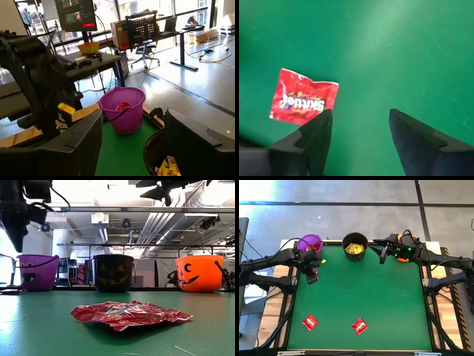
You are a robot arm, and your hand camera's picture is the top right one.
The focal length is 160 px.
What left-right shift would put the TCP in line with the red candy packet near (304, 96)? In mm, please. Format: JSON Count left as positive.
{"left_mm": 70}
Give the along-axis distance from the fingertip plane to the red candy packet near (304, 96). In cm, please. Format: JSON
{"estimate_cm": 10.3}
